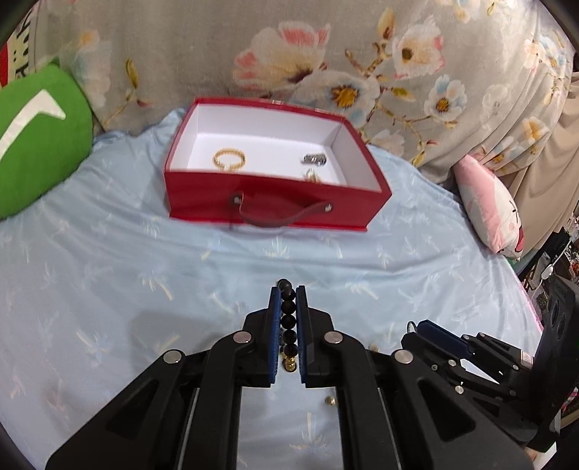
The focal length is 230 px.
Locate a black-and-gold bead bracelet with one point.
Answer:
[288, 319]

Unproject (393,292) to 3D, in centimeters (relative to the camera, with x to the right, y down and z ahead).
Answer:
(16.0, 8.9, 31.9)

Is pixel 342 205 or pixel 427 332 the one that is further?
pixel 342 205

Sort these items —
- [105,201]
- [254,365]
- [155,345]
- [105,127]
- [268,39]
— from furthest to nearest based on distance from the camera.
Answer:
[105,127] > [268,39] > [105,201] > [155,345] > [254,365]

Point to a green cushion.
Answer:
(31, 141)

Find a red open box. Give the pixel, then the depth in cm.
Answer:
(272, 195), 29.8 cm

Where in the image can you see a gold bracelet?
[229,159]

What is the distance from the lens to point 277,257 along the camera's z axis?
0.301m

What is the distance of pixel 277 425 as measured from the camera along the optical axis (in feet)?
0.534

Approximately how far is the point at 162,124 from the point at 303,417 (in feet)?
1.832

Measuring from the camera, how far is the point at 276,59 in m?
0.363

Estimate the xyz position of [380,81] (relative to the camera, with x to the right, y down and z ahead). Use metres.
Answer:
(0.218, -0.366, 0.425)

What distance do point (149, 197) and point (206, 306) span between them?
8.05 inches

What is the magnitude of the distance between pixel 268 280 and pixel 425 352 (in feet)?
0.640

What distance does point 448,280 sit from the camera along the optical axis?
1.222 feet

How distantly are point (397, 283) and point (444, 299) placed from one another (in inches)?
4.66

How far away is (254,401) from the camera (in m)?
0.176

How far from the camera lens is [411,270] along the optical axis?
1.169 feet

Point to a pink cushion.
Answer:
(489, 208)

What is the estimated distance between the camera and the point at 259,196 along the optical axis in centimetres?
29.8

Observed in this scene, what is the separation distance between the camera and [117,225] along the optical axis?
26.0 cm

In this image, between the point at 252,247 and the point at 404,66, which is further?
the point at 404,66
